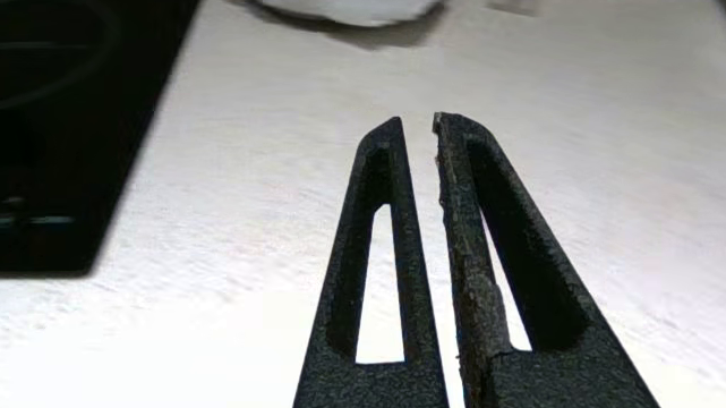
Prompt: Could you estimate how far the spot at [62, 354] is from the camera in centimetres? Answer in JSON.
Response: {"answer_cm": 40.2}

Prompt: what is distance of the spot at [138, 254] to the camera
In centimetres, please. Answer in JSON.
Response: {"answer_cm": 45.2}

Prompt: Please identify which of the spot at [252, 392] and the spot at [668, 244] is nearest the camera. Answer in JSON.
Response: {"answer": "spot at [252, 392]"}

Prompt: is the spot at [377, 47] further away than 100 centimeters from cam
Answer in JSON.
Response: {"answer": false}

Prompt: What's the depth to the spot at [599, 158] in centimetres? Answer in JSON.
Response: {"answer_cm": 49.7}

Prompt: Distance of the spot at [70, 359] from the lens in centimetres? Answer in JSON.
Response: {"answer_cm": 40.0}

